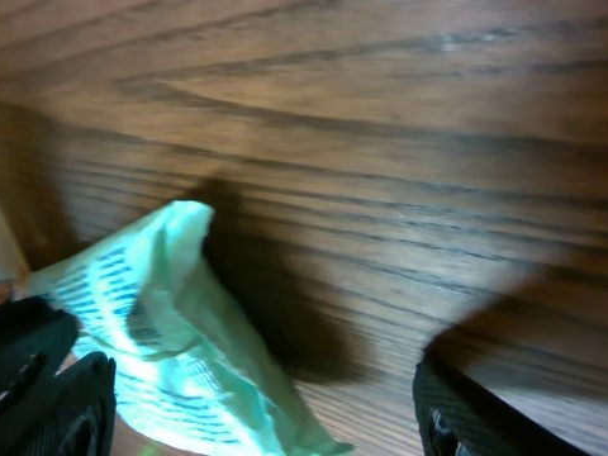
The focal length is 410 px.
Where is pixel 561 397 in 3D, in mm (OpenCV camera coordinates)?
(51, 34, 85)

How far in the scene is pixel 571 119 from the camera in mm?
60

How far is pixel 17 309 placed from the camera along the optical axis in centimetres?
13.8

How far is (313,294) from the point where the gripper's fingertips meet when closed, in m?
0.022

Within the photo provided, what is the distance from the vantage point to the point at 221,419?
10.9cm

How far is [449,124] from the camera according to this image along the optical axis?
2.65 inches

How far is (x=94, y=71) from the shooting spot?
0.097 metres

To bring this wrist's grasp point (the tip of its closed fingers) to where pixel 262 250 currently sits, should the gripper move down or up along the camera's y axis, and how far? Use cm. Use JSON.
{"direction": "up", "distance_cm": 2.9}

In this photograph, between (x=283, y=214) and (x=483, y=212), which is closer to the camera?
(x=483, y=212)

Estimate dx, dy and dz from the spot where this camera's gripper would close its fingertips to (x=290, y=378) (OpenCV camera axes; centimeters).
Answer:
(0.3, 1.2, 3.3)

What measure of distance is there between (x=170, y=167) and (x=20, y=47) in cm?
5.4

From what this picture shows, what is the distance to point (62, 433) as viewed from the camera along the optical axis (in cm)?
6.5

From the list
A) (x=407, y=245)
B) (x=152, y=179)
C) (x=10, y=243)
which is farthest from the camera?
(x=10, y=243)

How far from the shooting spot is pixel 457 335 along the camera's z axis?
0.089 metres

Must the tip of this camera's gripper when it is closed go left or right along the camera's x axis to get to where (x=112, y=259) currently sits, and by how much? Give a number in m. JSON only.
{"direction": "left", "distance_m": 0.042}

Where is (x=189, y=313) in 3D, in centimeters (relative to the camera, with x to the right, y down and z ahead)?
(-2.9, 2.1, 10.0)

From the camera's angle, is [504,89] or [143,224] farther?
[143,224]

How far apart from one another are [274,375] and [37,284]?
9.7cm

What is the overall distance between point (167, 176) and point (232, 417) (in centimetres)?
6.6

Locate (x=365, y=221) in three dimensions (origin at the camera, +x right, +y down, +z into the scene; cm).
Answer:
(1.2, -0.1, 8.4)

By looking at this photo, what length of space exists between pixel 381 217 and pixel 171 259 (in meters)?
0.050

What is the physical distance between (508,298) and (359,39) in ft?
0.176

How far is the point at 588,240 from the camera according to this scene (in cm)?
6.7

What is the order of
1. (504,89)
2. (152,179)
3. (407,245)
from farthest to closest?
(152,179), (407,245), (504,89)

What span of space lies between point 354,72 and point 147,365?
92 mm

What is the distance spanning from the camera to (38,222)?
15.6cm
